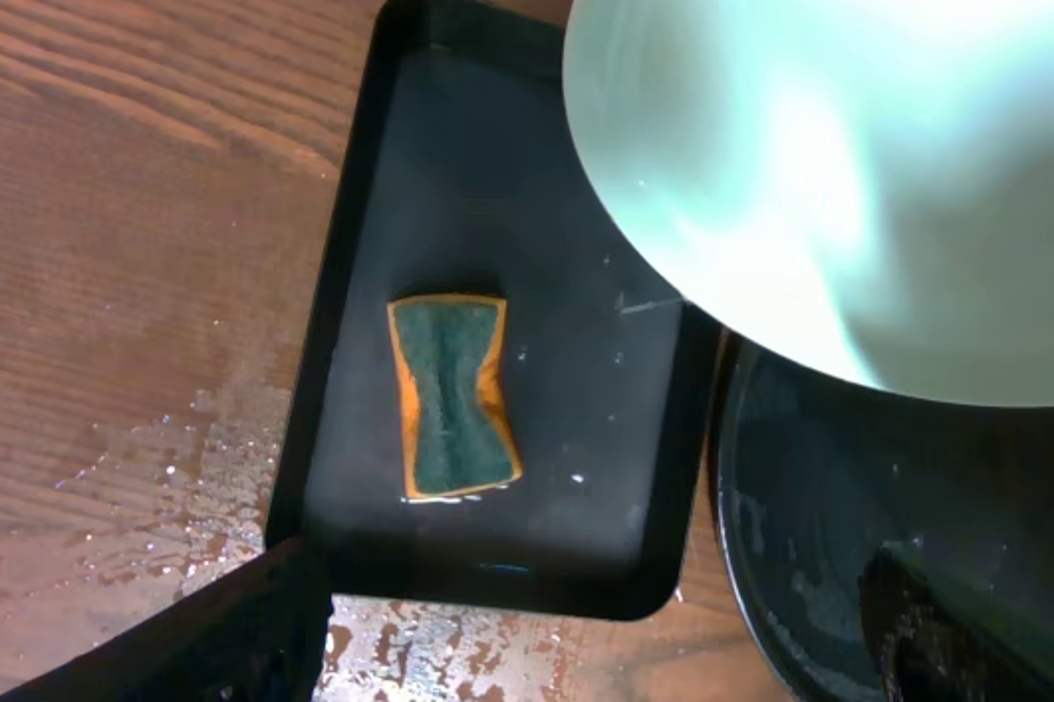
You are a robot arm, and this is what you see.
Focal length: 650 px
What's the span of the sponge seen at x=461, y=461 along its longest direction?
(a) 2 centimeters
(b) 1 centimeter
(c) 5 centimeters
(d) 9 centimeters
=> (d)
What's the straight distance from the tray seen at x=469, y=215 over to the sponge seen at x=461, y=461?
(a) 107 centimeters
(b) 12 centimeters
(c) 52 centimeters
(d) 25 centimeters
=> (b)
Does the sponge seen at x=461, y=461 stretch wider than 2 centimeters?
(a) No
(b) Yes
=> (b)
